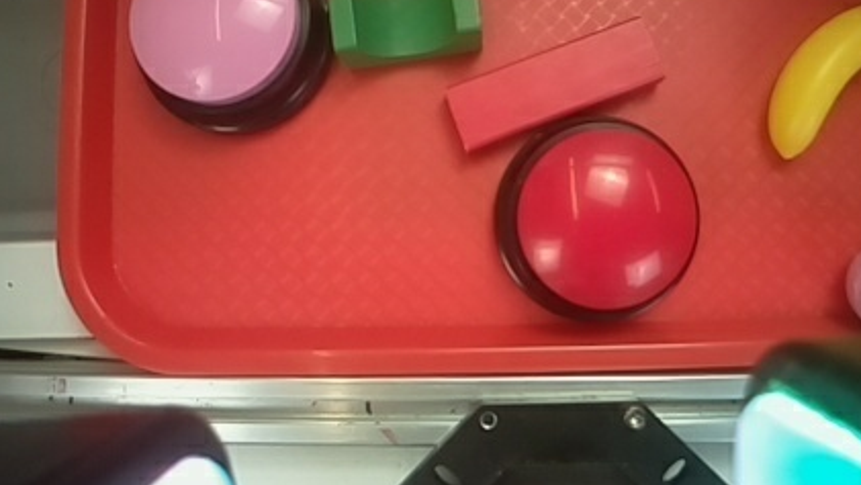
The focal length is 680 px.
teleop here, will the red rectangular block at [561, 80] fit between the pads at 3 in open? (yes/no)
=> Yes.
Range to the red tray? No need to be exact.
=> 12 in.
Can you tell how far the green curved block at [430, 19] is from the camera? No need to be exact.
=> 12 in.
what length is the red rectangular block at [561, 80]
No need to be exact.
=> 4 in.
